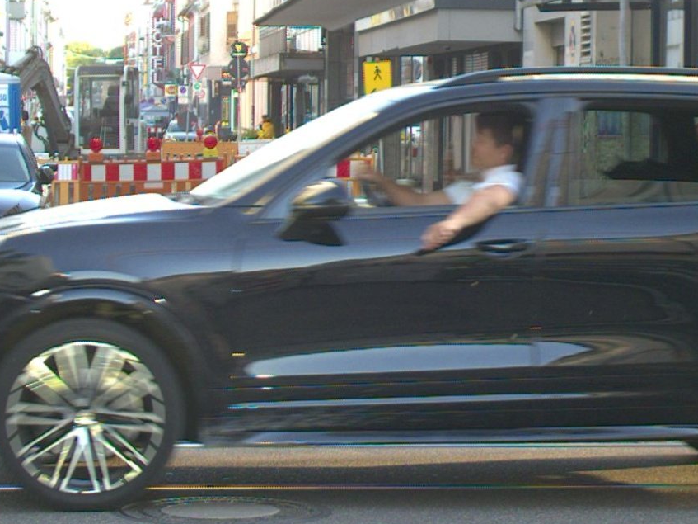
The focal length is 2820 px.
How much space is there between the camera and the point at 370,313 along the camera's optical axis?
10806 millimetres

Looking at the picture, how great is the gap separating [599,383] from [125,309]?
1833mm

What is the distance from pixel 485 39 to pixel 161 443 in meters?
33.6

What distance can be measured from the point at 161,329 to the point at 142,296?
148mm

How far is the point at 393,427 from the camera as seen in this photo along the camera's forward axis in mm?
10855

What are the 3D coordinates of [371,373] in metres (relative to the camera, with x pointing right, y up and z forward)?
(0.09, -0.42, 10.88)

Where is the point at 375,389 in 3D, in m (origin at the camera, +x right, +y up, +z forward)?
(0.10, -0.48, 10.83)

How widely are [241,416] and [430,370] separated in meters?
0.77

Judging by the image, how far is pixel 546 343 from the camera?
1086 cm

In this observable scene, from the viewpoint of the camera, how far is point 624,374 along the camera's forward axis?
1090 cm

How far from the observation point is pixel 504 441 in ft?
35.8

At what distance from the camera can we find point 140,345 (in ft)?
35.0

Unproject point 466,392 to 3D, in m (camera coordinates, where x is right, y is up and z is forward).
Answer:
(0.45, -0.49, 10.83)

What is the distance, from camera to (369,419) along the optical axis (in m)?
10.9

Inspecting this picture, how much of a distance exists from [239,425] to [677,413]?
169 cm

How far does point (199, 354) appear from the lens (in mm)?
10636

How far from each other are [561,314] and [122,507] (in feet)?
6.06

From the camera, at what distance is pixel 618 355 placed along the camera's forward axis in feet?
35.8
